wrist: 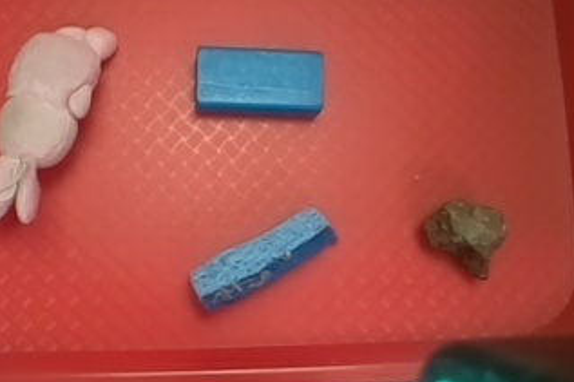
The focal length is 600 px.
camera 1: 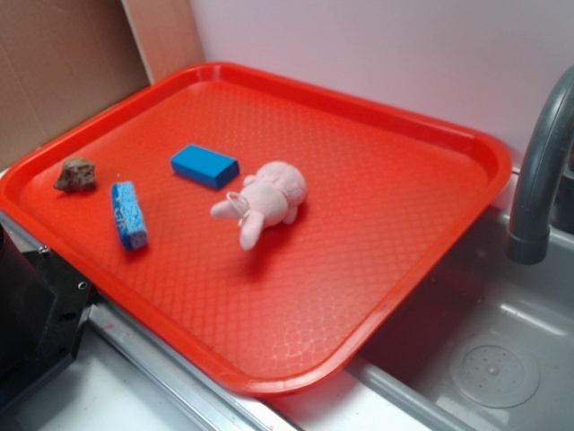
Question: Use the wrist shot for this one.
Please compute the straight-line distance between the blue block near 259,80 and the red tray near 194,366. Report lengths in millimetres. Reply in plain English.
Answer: Roughly 142 mm in a straight line.

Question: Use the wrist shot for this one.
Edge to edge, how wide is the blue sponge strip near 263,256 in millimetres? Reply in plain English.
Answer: Close to 23 mm.

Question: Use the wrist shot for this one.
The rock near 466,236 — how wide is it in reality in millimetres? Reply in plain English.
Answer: My estimate is 34 mm.

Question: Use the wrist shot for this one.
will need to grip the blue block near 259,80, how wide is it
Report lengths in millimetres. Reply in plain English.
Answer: I'd say 33 mm.

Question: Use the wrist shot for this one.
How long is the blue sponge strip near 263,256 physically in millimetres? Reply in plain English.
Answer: I make the blue sponge strip near 263,256 about 73 mm.

